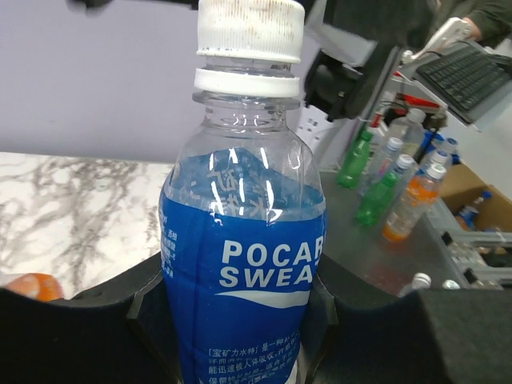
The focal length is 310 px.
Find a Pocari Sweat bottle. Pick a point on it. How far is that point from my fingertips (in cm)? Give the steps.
Where the fingertips would meet: pixel (244, 235), depth ≈ 14.9 cm
Pocari Sweat bottle: pixel (242, 203), depth ≈ 8.1 cm
Ahead = object depth - fingertip depth = 8.1 - 14.9 = -6.8 cm
Right of the fingertips ≈ 0.3 cm
Down from the fingertips ≈ -1.7 cm
Straight-line distance = √(ahead² + right² + down²) = √((-6.8)² + 0.3² + (-1.7)²) = 7.0 cm
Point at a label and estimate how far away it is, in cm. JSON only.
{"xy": [238, 274], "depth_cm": 8.3}
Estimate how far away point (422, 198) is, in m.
0.67
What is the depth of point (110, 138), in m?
0.82
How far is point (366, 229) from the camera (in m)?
0.80
